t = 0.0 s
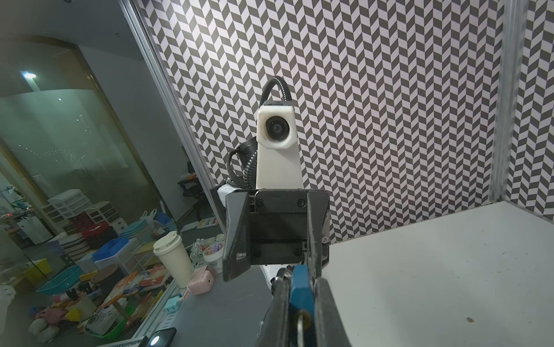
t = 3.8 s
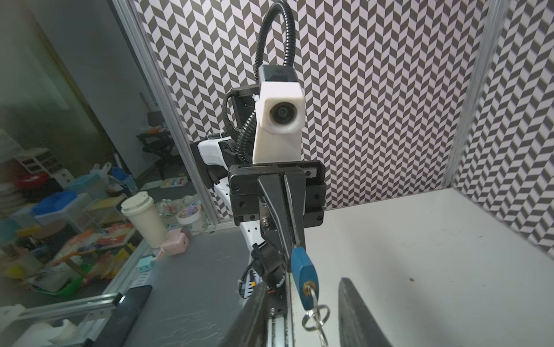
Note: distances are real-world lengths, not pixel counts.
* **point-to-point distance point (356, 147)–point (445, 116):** 34.4 cm
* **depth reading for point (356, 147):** 74.3 cm
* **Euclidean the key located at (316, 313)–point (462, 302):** 55.8 cm
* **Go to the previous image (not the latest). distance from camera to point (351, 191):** 73.0 cm
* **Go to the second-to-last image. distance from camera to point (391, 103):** 62.9 cm
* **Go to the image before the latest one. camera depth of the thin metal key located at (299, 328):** 7.2 cm
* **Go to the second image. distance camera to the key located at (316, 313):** 9.9 cm
